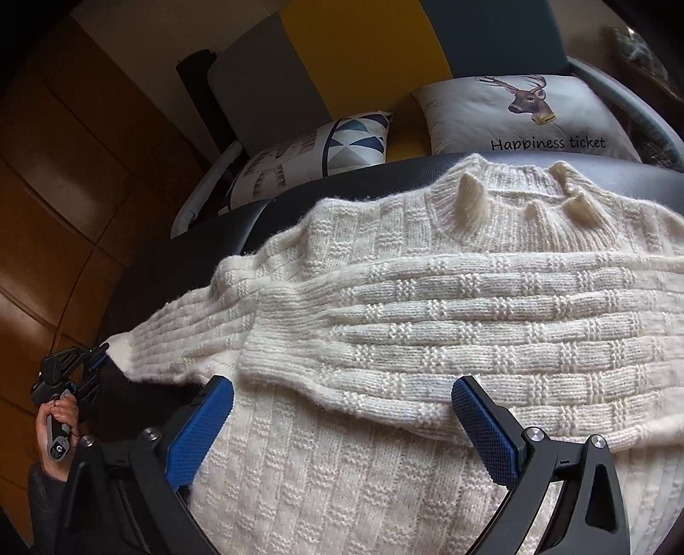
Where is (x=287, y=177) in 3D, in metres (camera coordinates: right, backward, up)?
(-0.131, -0.584, 0.297)

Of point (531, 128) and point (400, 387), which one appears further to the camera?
point (531, 128)

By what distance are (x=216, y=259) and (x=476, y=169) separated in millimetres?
348

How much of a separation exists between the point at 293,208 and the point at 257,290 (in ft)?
0.458

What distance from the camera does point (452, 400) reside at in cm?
10.7

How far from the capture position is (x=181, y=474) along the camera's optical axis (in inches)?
2.30

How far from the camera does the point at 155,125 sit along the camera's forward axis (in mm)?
834

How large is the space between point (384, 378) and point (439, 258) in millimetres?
83

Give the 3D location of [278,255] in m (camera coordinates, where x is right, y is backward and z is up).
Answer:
(-0.059, -0.240, 0.041)

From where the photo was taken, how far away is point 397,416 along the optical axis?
0.125m

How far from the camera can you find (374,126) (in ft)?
1.829

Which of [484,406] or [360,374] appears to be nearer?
[484,406]

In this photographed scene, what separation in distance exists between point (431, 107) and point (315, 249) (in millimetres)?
528

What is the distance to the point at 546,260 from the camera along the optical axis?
0.409 feet

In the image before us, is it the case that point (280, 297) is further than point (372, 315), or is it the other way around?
point (280, 297)

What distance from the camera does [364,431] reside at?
0.137 m

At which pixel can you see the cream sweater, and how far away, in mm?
[428,333], 145 mm

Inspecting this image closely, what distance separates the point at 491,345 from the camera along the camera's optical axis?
125 mm
